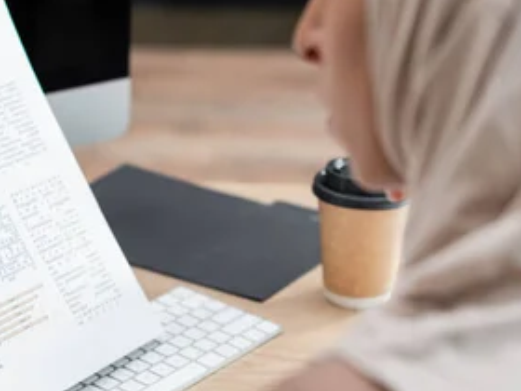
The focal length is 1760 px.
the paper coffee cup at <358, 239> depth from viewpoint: 134 centimetres
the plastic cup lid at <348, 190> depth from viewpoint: 134 centimetres
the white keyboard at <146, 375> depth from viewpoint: 125 centimetres
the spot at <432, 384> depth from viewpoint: 89 centimetres
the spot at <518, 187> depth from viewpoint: 93 centimetres
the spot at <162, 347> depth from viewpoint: 129 centimetres
